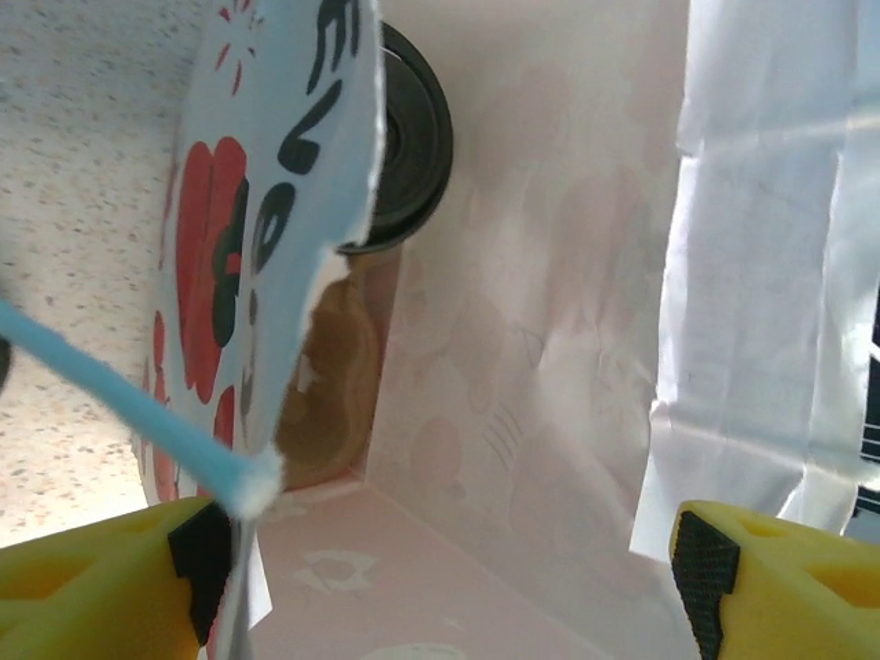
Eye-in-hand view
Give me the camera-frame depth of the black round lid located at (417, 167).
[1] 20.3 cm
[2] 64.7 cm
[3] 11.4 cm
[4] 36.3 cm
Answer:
1
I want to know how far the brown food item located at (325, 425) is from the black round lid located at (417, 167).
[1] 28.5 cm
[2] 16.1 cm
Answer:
2
